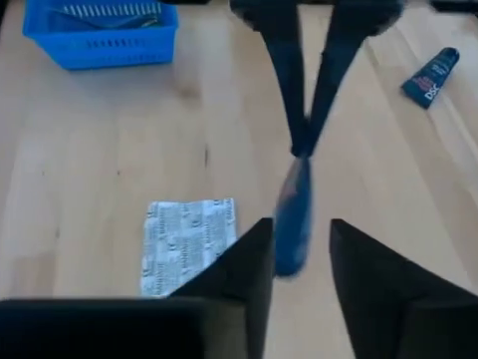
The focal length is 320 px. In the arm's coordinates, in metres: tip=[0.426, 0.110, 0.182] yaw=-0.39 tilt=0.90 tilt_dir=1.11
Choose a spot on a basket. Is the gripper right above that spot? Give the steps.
Basket: at (87, 50)
Going straight down, the gripper lands at: (265, 315)
Gap right in the picture ≈ -0.208 m
Gap up in the picture ≈ 0.263 m
Picture right, in the arm's axes = (cos(yaw), sin(yaw)) = (cos(-0.39), sin(-0.39)) = (0.925, -0.380)
Picture up, in the arm's axes = (-sin(yaw), cos(yaw)) = (0.380, 0.925)
Move = gap right * picture right + gap up * picture up = -0.208 * (0.925, -0.380) + 0.263 * (0.380, 0.925) = (-0.092, 0.322) m
Target = tip + move = (0.426, 0.110) + (-0.092, 0.322) = (0.334, 0.432) m
Distance to move = sqrt((-0.092)^2 + 0.322^2) = 0.335 m
Lined up (within 0.02 m)? 0.335 >= 0.02, so no
